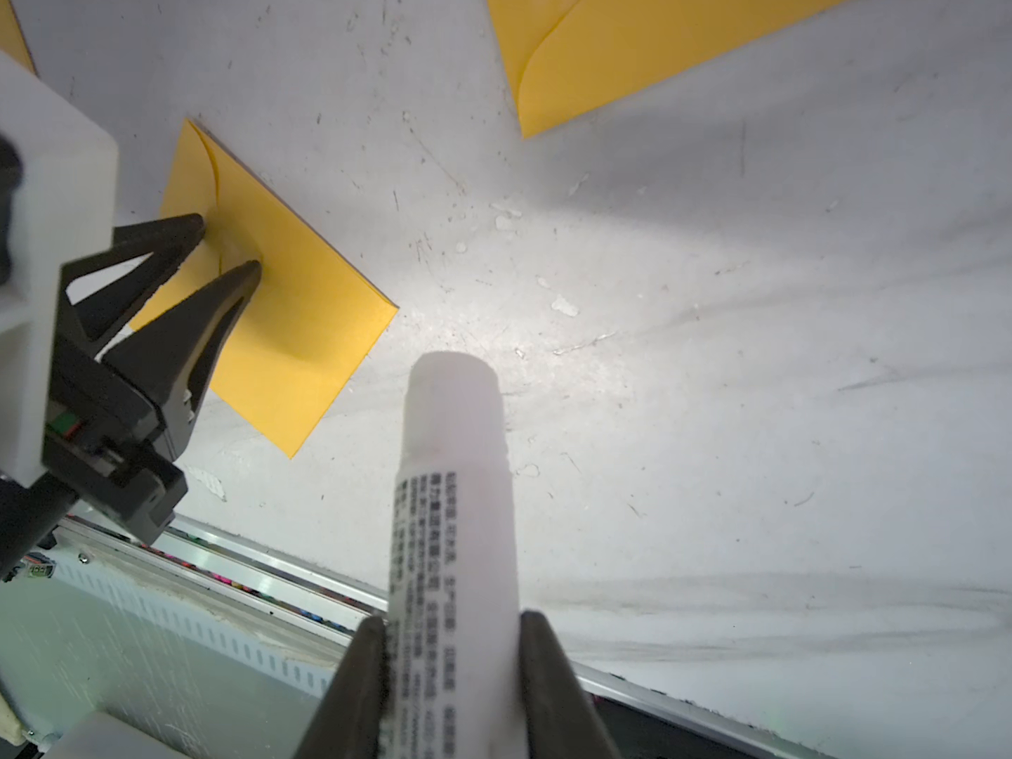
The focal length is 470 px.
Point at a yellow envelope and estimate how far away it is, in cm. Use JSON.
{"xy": [599, 24], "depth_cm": 13.5}
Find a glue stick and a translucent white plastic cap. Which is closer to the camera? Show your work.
Glue stick: pixel (454, 719), depth ≈ 6.7 cm
Translucent white plastic cap: pixel (439, 440), depth ≈ 9.4 cm
Depths: 6.7 < 9.4
Closer: glue stick
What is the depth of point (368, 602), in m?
0.29
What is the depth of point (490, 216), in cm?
16.9
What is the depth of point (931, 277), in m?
0.14
